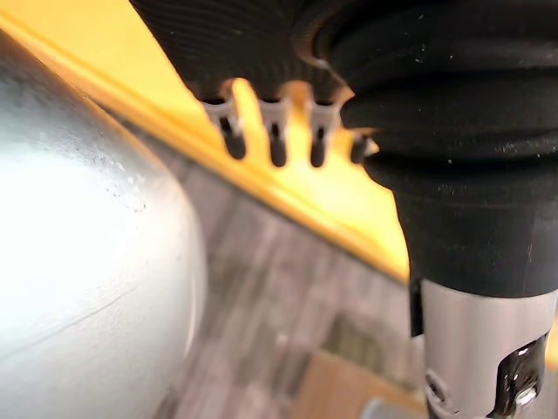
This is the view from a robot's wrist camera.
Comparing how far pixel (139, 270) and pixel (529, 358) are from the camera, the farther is pixel (139, 270).
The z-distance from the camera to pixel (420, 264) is 71 millimetres.
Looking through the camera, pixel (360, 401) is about 460 millimetres away.
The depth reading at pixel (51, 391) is 77 millimetres.
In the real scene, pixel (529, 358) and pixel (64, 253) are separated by 124 millimetres, point to point.
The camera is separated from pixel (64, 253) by 74 millimetres.
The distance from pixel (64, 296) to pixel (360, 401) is 523 millimetres.
